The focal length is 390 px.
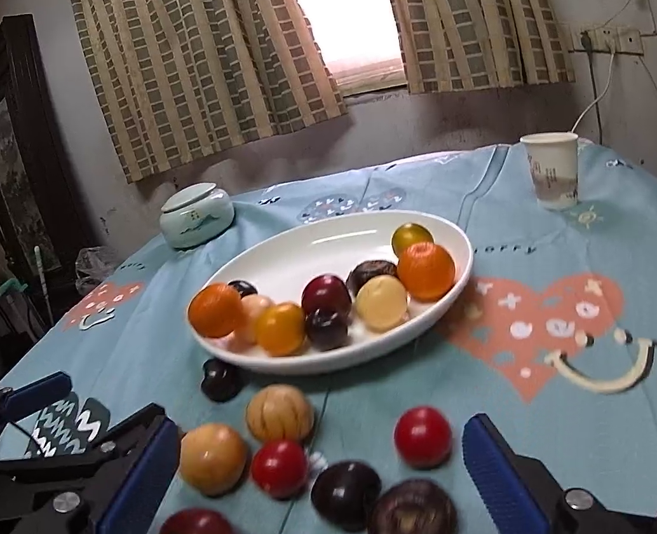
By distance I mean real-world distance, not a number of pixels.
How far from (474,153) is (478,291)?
418 mm

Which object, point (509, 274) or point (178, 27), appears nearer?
point (509, 274)

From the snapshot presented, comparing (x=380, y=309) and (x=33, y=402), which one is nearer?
(x=33, y=402)

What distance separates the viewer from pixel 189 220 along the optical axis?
63.1 cm

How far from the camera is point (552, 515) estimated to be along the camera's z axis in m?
0.061

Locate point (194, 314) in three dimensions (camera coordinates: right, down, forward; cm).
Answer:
(-10.4, 3.5, 28.8)

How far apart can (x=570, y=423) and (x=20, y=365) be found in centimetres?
64.7

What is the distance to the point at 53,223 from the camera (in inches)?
56.10

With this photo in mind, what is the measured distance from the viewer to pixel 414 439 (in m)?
0.176

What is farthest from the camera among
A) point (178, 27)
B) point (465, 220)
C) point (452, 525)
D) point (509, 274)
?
point (178, 27)

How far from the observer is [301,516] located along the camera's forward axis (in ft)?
0.570

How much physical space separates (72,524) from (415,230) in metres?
0.340

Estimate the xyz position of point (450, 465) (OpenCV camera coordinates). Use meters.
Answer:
(0.064, 0.101, 0.177)

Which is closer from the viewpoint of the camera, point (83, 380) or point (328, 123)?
point (83, 380)

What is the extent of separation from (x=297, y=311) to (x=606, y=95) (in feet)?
3.872

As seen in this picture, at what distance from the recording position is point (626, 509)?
113mm

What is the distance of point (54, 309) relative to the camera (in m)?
1.569

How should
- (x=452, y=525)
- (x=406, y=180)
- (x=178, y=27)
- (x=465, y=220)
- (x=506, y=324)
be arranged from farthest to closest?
(x=178, y=27), (x=406, y=180), (x=465, y=220), (x=506, y=324), (x=452, y=525)

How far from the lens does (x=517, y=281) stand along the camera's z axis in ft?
0.994

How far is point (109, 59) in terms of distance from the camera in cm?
116.5

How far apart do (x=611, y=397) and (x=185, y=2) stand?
1.372m

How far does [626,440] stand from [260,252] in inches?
15.42

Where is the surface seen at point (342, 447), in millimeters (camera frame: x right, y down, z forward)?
(8, 104, 210)
